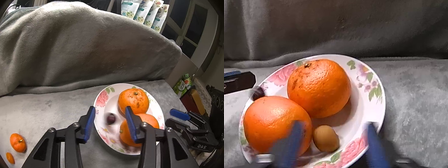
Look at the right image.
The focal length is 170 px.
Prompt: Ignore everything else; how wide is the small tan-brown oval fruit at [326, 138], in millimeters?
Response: About 24 millimeters.

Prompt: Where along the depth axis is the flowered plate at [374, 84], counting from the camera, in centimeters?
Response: I'd estimate 19.4 centimeters.

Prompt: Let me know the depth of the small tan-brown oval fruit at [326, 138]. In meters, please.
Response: The camera is 0.158 meters from the small tan-brown oval fruit at [326, 138].

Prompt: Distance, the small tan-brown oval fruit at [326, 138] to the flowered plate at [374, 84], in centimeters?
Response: approx 8.1 centimeters

